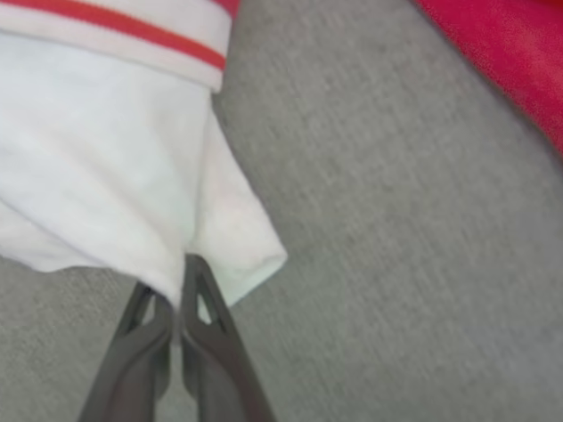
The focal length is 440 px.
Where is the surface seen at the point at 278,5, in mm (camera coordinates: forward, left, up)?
(120, 1, 53)

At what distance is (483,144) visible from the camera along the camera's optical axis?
0.463ft

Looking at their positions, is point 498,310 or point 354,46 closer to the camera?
point 354,46

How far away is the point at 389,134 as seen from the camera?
0.433 feet

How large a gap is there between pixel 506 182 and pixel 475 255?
0.90 inches

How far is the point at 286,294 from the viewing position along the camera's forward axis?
12.8 centimetres

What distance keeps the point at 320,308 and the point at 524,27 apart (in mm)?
95

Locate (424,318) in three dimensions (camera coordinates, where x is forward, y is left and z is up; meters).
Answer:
(0.141, -0.041, -0.032)

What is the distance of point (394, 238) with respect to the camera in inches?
5.32

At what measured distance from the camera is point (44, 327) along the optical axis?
0.373 feet

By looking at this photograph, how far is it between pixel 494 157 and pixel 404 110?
0.031 metres

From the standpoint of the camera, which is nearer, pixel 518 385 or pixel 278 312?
pixel 278 312

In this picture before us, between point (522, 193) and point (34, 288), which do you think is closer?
point (34, 288)

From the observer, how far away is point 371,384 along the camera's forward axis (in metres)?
0.138

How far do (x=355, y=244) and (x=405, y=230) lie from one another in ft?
0.050

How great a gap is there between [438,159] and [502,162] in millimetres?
20

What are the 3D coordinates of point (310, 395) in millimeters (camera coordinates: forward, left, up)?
(134, -9, -56)

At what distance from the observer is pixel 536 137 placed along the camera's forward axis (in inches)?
5.77

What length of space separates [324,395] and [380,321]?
0.028m

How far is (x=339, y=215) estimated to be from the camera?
130 millimetres

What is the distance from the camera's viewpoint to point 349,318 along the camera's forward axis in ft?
0.438
